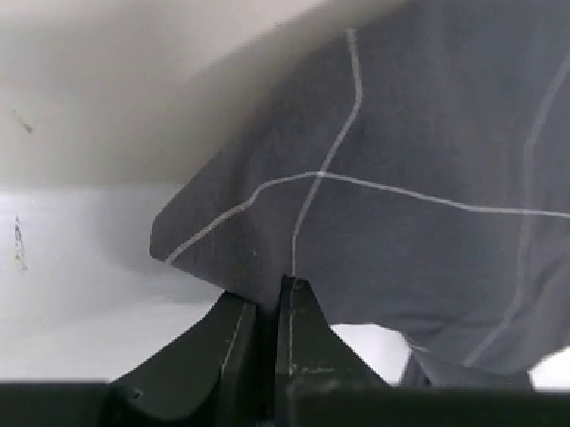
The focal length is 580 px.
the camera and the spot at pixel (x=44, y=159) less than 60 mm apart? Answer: No
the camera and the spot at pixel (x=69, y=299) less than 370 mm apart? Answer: Yes
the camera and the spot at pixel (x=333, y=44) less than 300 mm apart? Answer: Yes
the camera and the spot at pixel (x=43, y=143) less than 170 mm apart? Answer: Yes
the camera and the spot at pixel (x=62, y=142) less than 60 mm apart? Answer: No
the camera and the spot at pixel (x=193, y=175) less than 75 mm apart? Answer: No
